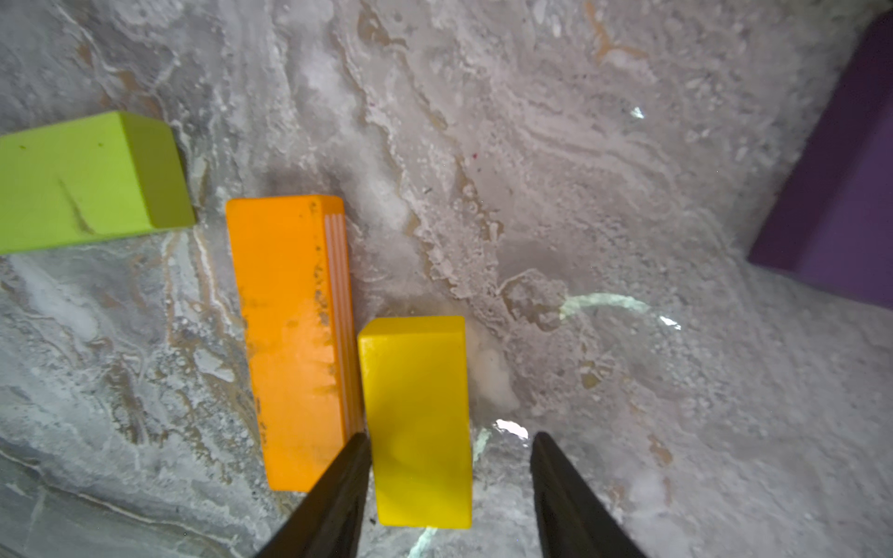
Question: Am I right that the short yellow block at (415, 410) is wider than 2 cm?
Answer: yes

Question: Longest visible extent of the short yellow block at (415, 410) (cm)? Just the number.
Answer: 6.3

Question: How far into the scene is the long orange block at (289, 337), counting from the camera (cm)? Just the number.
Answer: 9.1

